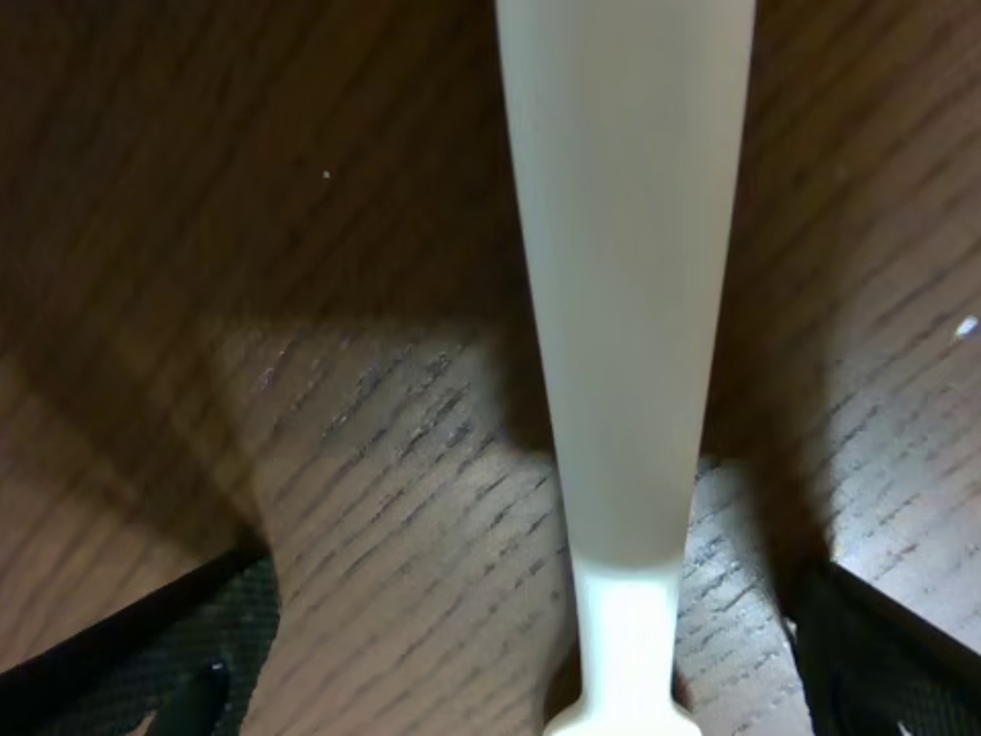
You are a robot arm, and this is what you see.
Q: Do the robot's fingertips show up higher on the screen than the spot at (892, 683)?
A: Yes.
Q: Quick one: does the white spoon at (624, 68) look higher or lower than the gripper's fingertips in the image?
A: The white spoon at (624, 68) is higher in the image.
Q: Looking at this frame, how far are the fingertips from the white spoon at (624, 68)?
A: My estimate: 7.2 cm.
